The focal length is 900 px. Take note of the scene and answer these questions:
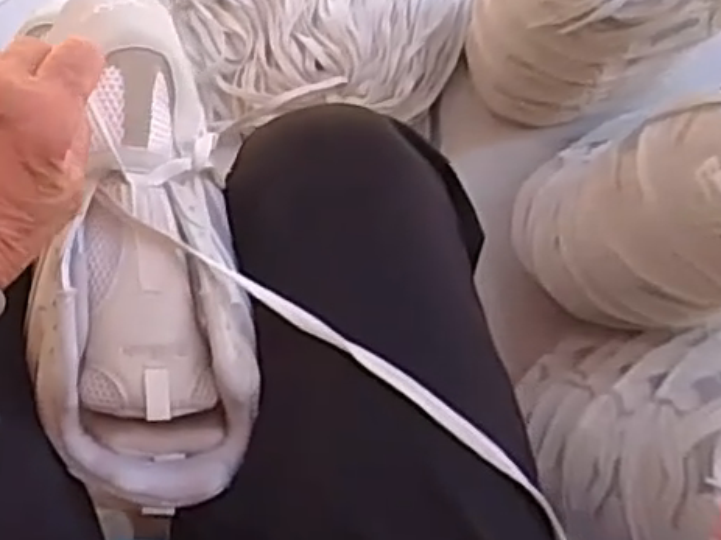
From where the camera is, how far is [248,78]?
82.1cm

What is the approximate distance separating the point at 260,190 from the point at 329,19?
1.297ft

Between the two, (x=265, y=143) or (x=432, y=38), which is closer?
(x=265, y=143)

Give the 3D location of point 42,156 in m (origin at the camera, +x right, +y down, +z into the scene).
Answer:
(-0.108, -0.039, 0.295)

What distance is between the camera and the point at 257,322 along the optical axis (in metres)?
0.438

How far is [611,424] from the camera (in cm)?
71.2

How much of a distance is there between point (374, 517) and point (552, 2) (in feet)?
1.495

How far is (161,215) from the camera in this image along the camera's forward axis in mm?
407

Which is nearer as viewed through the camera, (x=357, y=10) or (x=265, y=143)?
(x=265, y=143)

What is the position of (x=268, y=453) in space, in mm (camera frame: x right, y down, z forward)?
(-44, 83, 425)

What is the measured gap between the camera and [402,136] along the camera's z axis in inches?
19.43

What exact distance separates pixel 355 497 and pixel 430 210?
151mm

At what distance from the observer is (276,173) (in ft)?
1.565

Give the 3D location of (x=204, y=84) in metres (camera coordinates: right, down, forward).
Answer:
(-0.144, -0.175, 0.838)

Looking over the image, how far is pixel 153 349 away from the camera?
0.393m

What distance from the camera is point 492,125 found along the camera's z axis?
91.9 cm

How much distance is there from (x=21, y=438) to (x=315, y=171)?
0.198 meters

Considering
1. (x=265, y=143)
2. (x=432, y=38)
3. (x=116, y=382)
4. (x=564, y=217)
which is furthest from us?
(x=432, y=38)

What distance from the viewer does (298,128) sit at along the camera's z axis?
48.7 centimetres

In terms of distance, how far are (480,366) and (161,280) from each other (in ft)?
0.525

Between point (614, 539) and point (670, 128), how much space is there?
0.275m

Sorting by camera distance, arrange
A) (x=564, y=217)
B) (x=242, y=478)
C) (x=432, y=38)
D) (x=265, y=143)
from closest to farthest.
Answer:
(x=242, y=478) → (x=265, y=143) → (x=564, y=217) → (x=432, y=38)

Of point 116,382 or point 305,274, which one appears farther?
point 305,274
